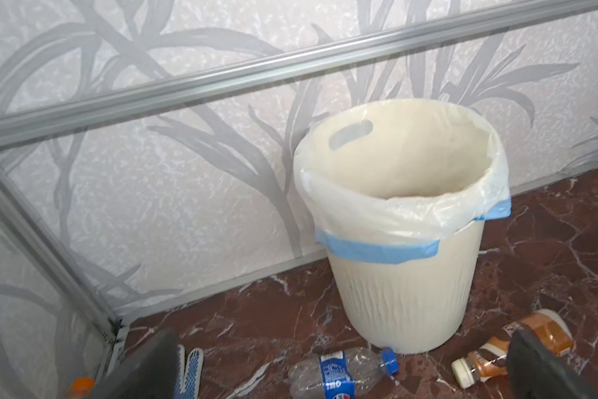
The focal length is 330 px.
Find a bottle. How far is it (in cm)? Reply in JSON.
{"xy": [335, 378], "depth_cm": 45.8}
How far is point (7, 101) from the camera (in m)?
0.45
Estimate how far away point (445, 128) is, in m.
0.53
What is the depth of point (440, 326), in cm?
48.6
